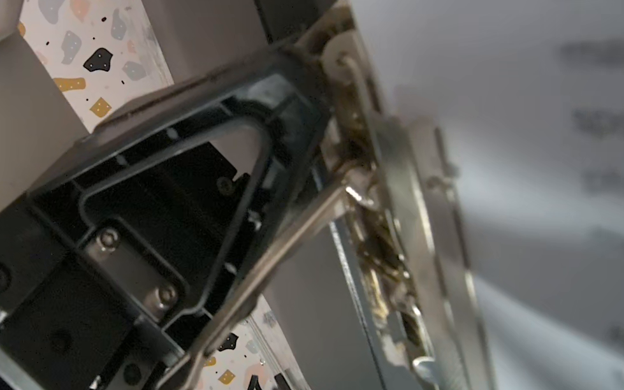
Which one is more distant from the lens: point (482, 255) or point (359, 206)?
point (359, 206)
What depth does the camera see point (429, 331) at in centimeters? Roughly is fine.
10cm
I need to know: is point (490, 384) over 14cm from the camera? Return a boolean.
false
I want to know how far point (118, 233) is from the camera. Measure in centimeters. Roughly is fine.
11cm
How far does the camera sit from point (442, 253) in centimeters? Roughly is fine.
8cm
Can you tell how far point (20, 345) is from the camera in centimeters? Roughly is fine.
10cm
